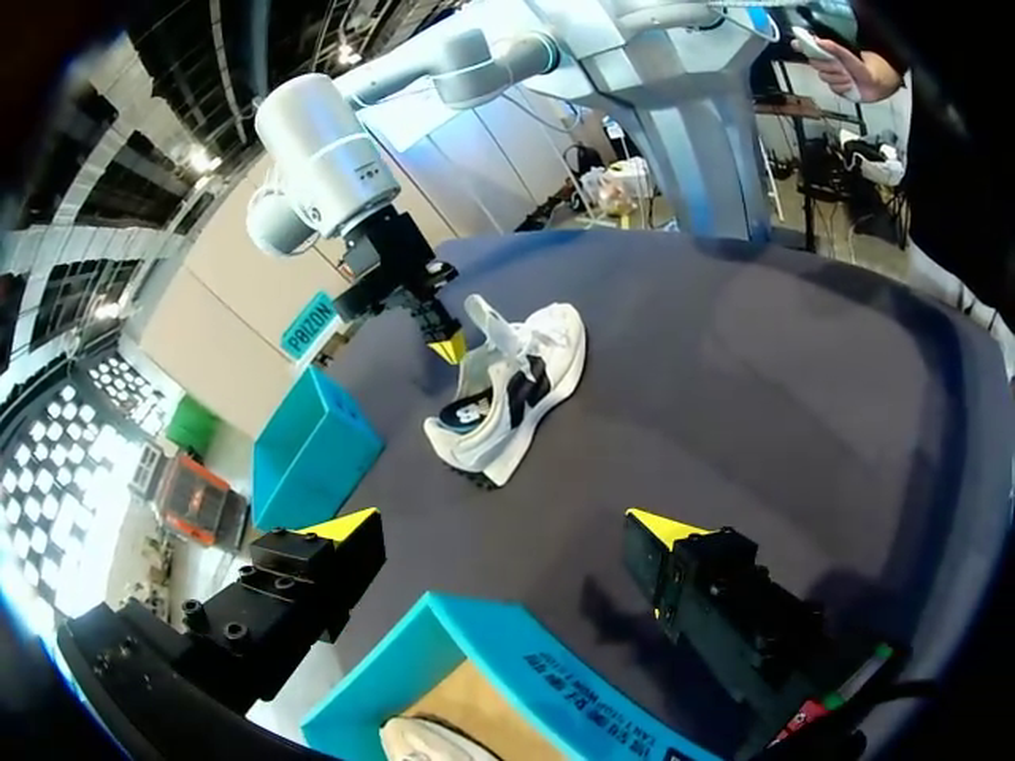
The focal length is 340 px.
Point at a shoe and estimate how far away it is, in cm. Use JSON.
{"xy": [527, 368], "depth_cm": 42.5}
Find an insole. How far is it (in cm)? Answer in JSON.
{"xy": [463, 416], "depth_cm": 40.9}
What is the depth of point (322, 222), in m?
0.261
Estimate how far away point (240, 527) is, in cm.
270.5
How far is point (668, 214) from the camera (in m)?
1.859
